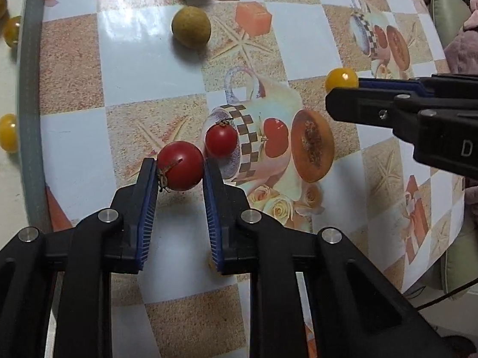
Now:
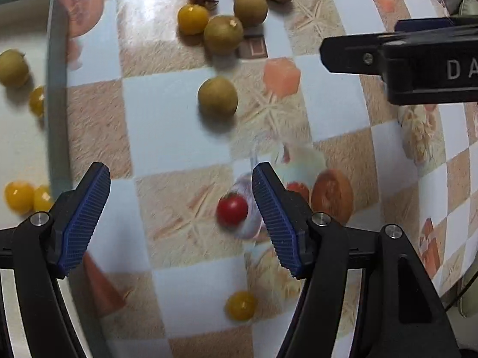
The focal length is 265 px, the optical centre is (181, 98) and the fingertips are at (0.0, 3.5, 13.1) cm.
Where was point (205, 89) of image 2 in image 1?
[179, 16]
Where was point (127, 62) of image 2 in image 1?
out of view
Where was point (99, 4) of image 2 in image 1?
out of view
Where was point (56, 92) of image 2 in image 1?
[31, 27]
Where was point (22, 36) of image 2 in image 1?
out of view
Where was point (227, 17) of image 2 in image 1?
out of view
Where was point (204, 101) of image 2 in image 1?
[177, 27]
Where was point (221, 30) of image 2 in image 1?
out of view
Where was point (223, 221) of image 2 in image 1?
[200, 156]
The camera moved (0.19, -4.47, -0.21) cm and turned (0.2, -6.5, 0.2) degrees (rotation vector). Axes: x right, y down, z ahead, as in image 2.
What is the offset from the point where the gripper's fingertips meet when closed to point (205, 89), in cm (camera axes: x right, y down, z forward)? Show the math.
In image 1: (179, 16)
Lens distortion: small
Without the rotation = (179, 16) rotated by (-0.2, 6.5, -0.2) degrees = (209, 17)
Shift in y = 17 - 89 = -72 px
Pixels from centre = 17 - 98 = -81 px
Depth = (focal length · move down - pixels from centre · move ahead) / shift = (265 · (-4.47) - (-81) · (-0.21)) / (-72) = (-1184.55 - 17.01) / (-72) = -1201.56 / (-72) = 16.7 cm
Right of the camera = (x - centre x) · depth / focal length = (205 - 181) · 16.7 / 265 = 1.5 cm
Down from the camera = (y - centre y) · depth / focal length = (89 - 98) · 16.7 / 265 = -0.6 cm
Offset = (right, down, depth) - fingertips = (1.5, -0.6, 16.7) - (0.0, 3.5, 13.1) = (1.5, -4.1, 3.6) cm
Between the fingers? no
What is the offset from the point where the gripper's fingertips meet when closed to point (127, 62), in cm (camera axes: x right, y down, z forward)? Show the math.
In image 1: out of view, so can't triangulate
Depth by eye ≈ 18.0 cm
Right of the camera = (x - centre x) · depth / focal length = (127 - 181) · 18.0 / 265 = -3.7 cm
Down from the camera = (y - centre y) · depth / focal length = (62 - 98) · 18.0 / 265 = -2.4 cm
Offset = (right, down, depth) - fingertips = (-3.7, -2.4, 18.0) - (0.0, 3.5, 13.1) = (-3.7, -5.9, 4.9) cm
Between the fingers? no
